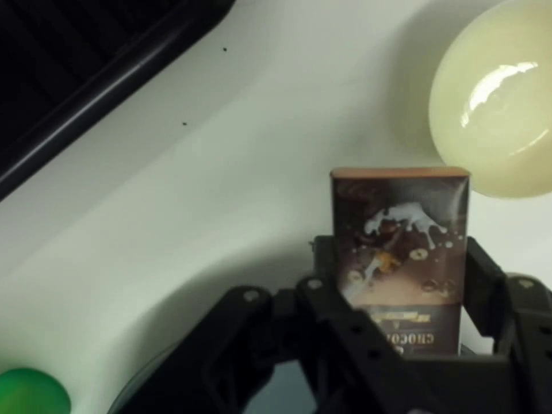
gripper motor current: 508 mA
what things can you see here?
a small brown chocolate carton in a black gripper, a pale cream rounded object, part of something green, and a black ribbed tray on a white surface.

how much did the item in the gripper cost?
can't tell from the photo

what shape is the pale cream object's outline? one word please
round

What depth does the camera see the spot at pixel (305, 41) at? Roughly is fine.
19 cm

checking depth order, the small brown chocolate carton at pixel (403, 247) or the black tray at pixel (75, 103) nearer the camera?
the small brown chocolate carton

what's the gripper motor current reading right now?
the gripper motor current is 508 mA.

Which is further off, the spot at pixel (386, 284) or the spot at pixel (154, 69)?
the spot at pixel (154, 69)

